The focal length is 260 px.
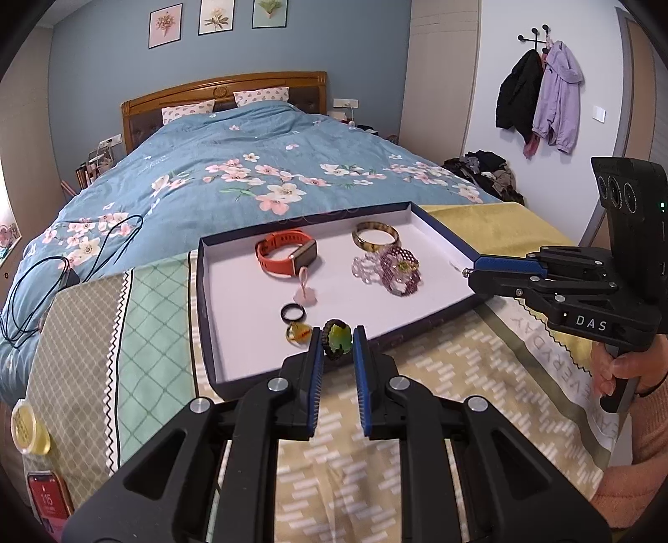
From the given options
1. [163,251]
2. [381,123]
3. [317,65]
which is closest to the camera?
[163,251]

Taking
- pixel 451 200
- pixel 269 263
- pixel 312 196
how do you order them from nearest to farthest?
pixel 269 263
pixel 312 196
pixel 451 200

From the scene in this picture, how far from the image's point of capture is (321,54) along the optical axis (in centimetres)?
169.6

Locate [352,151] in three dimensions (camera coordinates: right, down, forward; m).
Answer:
(0.067, -0.514, 1.041)

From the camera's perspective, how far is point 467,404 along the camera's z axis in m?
0.067

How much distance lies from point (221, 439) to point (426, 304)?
9.04 inches

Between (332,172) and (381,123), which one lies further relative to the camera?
(381,123)

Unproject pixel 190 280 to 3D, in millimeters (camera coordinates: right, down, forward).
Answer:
(-167, 13, 259)

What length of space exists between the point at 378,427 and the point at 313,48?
2547 mm

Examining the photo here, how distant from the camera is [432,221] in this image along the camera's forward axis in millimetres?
339

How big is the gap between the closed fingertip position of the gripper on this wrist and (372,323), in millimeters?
107

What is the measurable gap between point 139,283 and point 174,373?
144 mm

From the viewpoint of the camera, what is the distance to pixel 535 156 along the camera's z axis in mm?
1194

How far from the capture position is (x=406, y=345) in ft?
0.704

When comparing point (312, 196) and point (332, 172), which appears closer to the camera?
point (312, 196)

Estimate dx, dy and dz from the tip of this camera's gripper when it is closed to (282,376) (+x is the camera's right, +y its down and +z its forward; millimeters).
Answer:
(-20, 5, -42)

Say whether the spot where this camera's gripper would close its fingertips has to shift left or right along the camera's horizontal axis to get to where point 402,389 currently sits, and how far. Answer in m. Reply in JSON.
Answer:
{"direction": "right", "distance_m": 0.022}

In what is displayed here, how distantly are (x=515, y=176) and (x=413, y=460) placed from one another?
196.1cm

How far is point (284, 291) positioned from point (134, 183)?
92.5 centimetres

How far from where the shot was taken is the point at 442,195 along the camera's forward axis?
2.308ft

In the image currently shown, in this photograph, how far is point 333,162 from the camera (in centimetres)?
92.8

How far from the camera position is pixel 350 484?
12.3 cm

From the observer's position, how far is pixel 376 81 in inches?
79.70

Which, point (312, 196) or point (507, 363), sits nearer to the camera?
point (507, 363)

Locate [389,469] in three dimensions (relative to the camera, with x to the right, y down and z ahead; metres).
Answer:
(0.035, 0.134, 0.132)

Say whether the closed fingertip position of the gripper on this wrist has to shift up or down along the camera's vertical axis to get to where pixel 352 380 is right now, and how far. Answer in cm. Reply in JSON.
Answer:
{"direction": "down", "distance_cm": 5.2}

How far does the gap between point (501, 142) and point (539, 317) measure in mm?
1801
